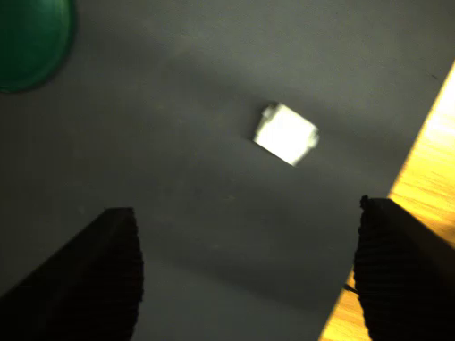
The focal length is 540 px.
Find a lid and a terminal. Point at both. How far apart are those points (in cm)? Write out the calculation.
Lid: pixel (10, 14), depth ≈ 24.8 cm
Terminal: pixel (287, 134), depth ≈ 25.2 cm
Offset across the image ≈ 13.7 cm
Depth offset = 25.2 - 24.8 = 0.4 cm
Total distance = sqrt(offset across the image^2 + depth offset^2) = sqrt(13.7^2 + 0.4^2) = 13.7 cm
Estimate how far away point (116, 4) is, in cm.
24.7
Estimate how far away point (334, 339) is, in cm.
28.9
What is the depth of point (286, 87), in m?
0.251
